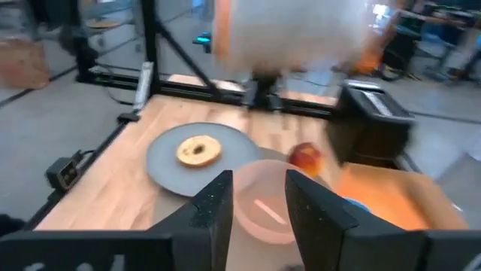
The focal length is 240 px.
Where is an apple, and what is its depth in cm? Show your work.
Pixel: (305, 156)
Endpoints: (293, 148), (322, 167)
Span in the image = sqrt((322 - 293)^2 + (167 - 148)^2) = 35 px
Real span ≈ 7.3 cm
Depth = focal length * real span / span in the image = 240 * 7.3 / 35 = 50.1 cm
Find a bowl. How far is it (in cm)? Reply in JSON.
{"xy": [258, 207], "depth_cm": 48.3}
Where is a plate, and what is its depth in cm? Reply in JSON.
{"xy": [167, 161], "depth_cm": 55.5}
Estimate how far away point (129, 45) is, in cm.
303.8
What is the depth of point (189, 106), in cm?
78.3
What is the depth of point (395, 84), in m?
3.705
